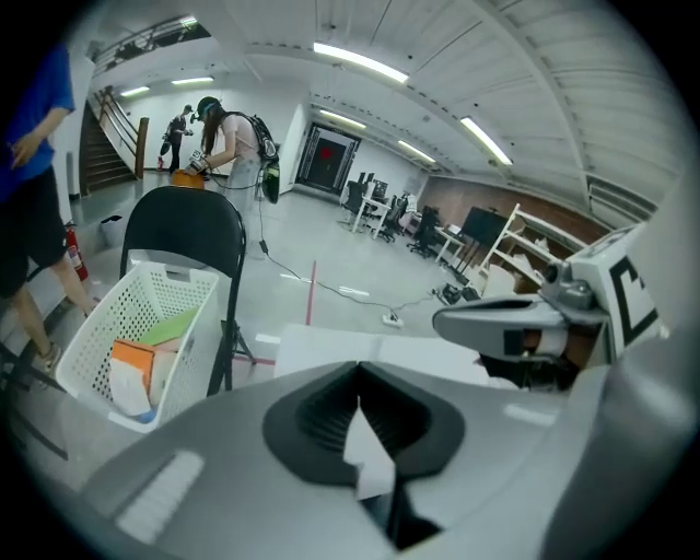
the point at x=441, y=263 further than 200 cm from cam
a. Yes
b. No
a.
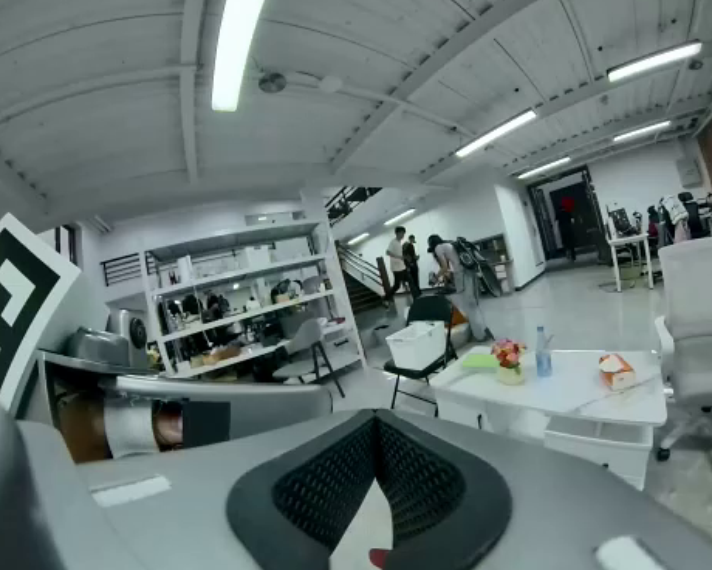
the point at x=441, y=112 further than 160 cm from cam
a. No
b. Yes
b.
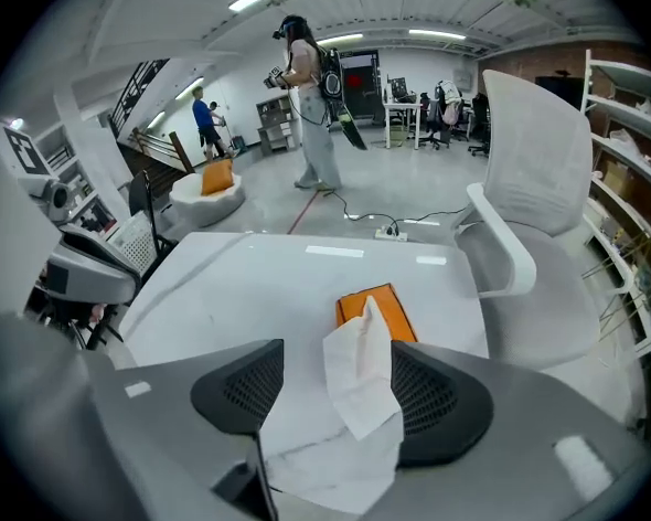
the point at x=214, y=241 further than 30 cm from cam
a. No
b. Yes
b.
